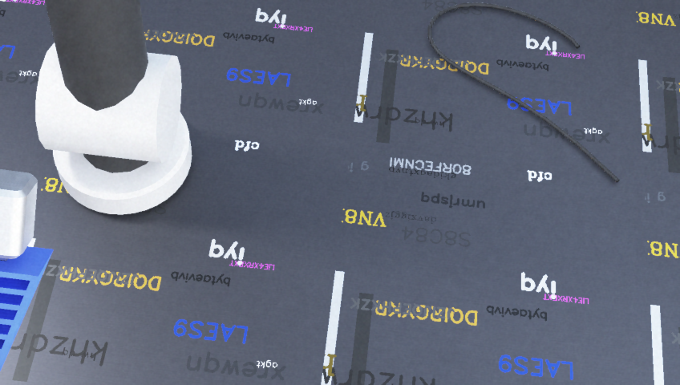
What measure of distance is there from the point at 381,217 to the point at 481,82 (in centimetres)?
20.1

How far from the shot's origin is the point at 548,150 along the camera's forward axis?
1.127m

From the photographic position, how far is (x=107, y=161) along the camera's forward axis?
1.041 metres

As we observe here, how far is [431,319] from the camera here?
1.021 m

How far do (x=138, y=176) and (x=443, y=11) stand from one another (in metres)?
0.394

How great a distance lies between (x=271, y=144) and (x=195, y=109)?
0.300 ft

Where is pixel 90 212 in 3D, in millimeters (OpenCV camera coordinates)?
(-244, 20, 1073)

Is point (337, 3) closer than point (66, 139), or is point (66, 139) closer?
point (66, 139)

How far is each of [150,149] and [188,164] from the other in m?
0.101

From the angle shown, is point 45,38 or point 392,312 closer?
point 392,312

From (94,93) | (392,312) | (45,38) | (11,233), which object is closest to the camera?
(11,233)

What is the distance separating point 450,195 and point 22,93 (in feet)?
1.502

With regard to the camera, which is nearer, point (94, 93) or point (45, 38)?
point (94, 93)

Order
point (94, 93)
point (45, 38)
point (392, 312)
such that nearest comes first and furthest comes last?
1. point (94, 93)
2. point (392, 312)
3. point (45, 38)

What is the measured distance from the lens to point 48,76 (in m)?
0.980

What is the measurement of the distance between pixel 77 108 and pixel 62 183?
124 millimetres

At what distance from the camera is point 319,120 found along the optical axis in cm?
114.0

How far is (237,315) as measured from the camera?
1018 millimetres

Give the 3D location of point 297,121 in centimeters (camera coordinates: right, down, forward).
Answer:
(-4.4, -7.3, 113.9)

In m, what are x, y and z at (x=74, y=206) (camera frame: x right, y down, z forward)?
(-0.260, 0.014, 1.077)

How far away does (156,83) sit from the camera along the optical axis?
38.47 inches

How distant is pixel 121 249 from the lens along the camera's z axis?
3.451 feet

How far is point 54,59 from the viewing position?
3.245ft
